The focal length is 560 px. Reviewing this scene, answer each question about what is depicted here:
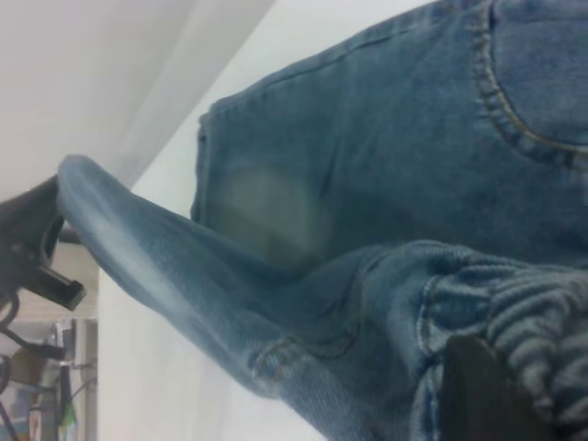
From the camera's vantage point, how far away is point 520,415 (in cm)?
9.1

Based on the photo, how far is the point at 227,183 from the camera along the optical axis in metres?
0.467

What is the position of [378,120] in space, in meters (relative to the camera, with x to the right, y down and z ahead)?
(0.051, -0.060, 0.319)

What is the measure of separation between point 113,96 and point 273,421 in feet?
1.449

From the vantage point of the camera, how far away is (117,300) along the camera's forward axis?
0.886 metres

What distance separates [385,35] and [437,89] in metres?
0.057

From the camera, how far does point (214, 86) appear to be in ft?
1.926

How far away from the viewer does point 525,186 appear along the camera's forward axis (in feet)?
0.788

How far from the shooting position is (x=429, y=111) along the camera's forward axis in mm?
288

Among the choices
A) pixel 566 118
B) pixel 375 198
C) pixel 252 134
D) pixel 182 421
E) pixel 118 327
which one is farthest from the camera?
pixel 118 327

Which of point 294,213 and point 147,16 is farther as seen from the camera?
point 147,16

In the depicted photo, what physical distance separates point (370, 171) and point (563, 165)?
11.3cm

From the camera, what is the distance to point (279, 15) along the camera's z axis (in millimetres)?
467

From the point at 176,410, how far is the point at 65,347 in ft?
4.198

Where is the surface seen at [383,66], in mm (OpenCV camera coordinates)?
(54, -91, 319)

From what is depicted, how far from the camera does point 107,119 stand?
28.87 inches

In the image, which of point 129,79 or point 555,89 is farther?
point 129,79
